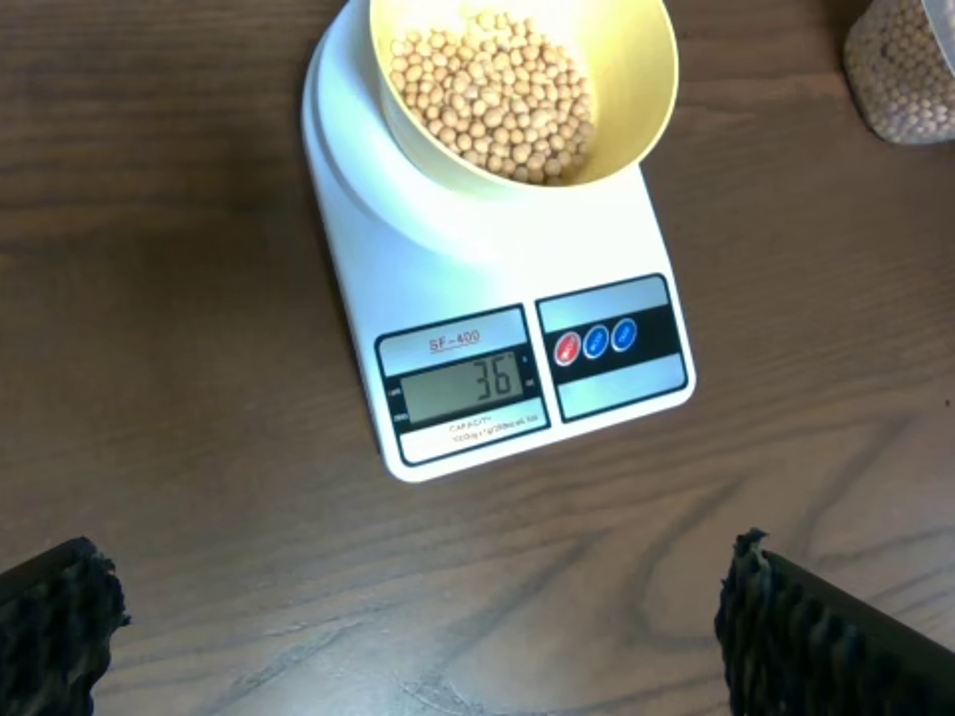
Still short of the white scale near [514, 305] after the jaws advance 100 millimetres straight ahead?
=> yes
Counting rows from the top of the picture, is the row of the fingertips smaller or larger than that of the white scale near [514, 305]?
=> larger
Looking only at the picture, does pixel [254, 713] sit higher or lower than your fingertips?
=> lower
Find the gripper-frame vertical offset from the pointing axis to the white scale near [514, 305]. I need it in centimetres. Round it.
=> 3 centimetres down
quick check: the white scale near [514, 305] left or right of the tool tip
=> right
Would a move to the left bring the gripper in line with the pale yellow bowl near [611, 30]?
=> no
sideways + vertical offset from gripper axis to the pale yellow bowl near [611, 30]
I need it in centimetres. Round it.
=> 8 centimetres right / 8 centimetres up
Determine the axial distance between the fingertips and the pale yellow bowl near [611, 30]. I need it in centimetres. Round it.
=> 23 centimetres
